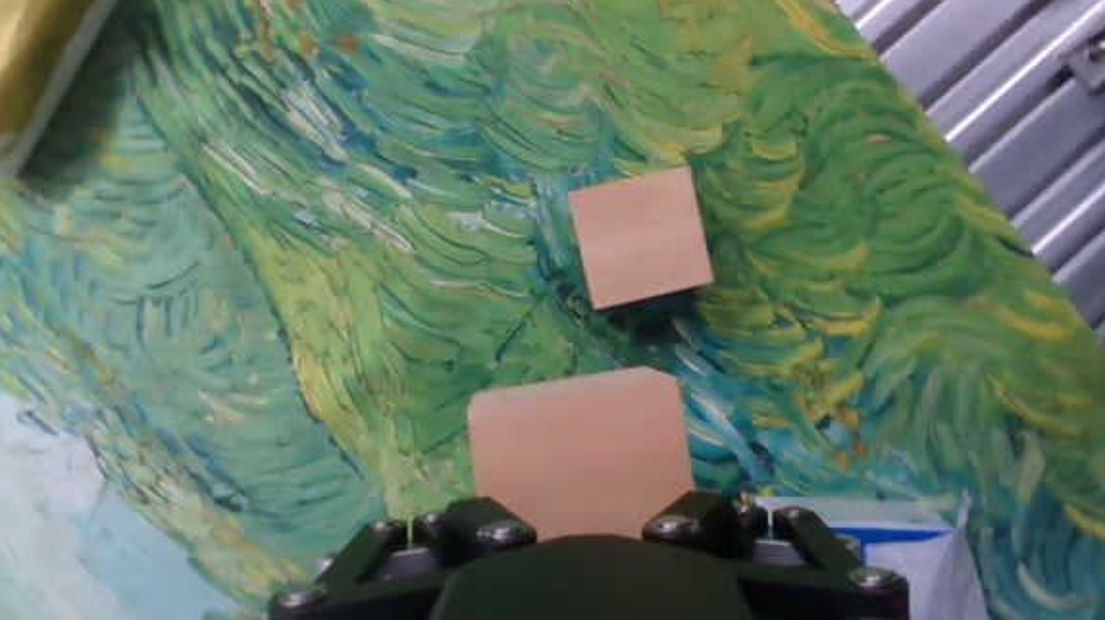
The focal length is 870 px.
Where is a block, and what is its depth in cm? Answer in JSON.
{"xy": [634, 214], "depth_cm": 41.8}
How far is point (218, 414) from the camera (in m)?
0.47
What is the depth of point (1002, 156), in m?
0.48
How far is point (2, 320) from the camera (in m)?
0.46
